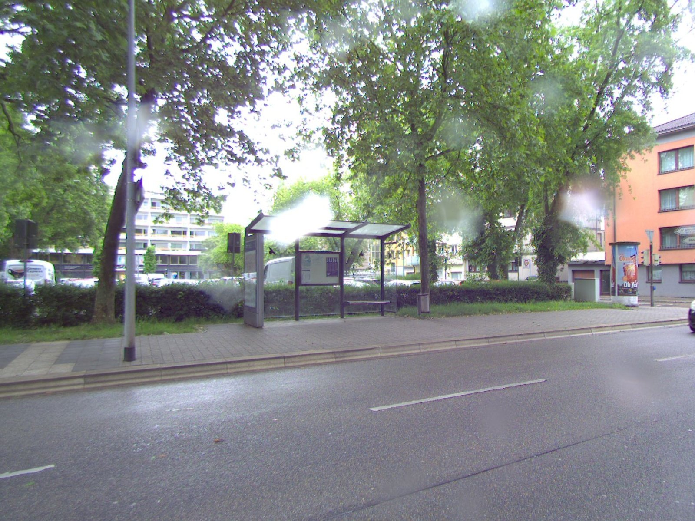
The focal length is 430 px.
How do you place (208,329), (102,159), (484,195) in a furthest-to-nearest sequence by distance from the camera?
1. (102,159)
2. (484,195)
3. (208,329)

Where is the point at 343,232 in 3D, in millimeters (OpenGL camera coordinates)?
(-102, 846, -13581)

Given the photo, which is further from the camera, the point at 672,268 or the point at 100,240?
the point at 672,268

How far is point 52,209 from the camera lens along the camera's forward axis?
5059 cm

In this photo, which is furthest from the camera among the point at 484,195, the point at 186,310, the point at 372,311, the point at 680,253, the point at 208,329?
the point at 680,253

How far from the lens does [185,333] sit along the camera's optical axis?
9.59m

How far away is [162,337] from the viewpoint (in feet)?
30.2

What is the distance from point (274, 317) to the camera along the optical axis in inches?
510

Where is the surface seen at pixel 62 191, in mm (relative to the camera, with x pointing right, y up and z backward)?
(-30118, 7046, -47795)

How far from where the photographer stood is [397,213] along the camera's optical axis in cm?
1675

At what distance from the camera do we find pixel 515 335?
1043cm

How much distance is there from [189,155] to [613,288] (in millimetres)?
20796

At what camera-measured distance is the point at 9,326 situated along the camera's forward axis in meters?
11.2

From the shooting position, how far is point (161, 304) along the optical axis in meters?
12.9

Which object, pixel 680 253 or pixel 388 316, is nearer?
pixel 388 316

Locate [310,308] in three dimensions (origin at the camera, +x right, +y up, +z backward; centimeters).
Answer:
(-129, -164, -1546)

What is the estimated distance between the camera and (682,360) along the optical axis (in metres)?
6.95

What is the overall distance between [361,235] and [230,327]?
5.34m

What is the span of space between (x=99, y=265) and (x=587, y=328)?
13.3 meters

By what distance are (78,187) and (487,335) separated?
2048 inches

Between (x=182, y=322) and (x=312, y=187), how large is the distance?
97.2 ft

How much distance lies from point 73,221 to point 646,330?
6298 cm

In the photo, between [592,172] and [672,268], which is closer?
[592,172]
